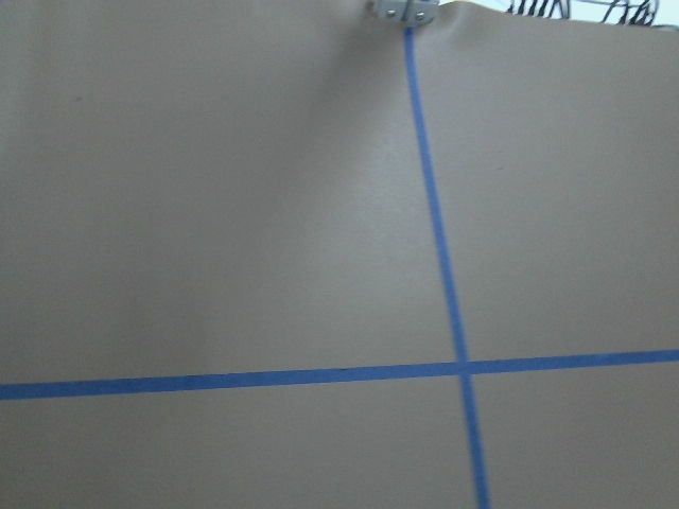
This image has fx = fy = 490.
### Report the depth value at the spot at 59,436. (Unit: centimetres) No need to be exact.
~31 cm

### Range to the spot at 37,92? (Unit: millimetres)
~412 mm

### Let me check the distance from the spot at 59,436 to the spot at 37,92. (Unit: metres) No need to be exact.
~0.28 m

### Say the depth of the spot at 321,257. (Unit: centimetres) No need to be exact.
~40 cm

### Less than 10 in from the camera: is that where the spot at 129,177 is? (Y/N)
N

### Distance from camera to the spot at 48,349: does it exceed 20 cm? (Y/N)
Y

